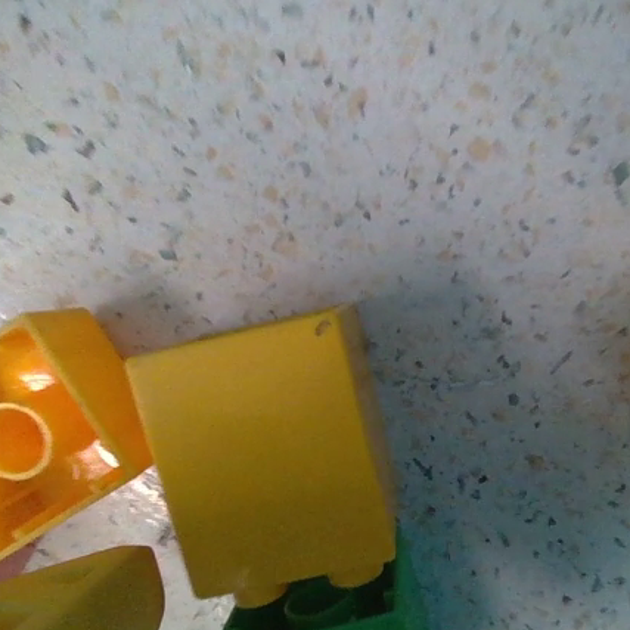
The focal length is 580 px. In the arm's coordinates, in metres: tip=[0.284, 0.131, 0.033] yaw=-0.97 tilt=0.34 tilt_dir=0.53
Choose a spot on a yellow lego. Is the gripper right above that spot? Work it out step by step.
Yellow lego: pixel (264, 427)
Spot straight below the gripper: (406, 558)
Error right in the image ≈ -0.021 m
Error up in the image ≈ 0.026 m
Image right, in the arm's axes = (cos(yaw), sin(yaw)) = (cos(-0.97), sin(-0.97)) = (0.565, -0.825)
Image up, in the arm's axes = (-sin(yaw), cos(yaw)) = (0.825, 0.565)
Move = error right · image right + error up · image up = -0.021 · (0.565, -0.825) + 0.026 · (0.825, 0.565) = (0.010, 0.032) m
Target = tip + move = (0.284, 0.131) + (0.010, 0.032) = (0.294, 0.163) m
Length of the move = √(0.010² + 0.032²) = 0.034 m
Lined up (within 0.02 m)? 0.034 ≥ 0.02, so no
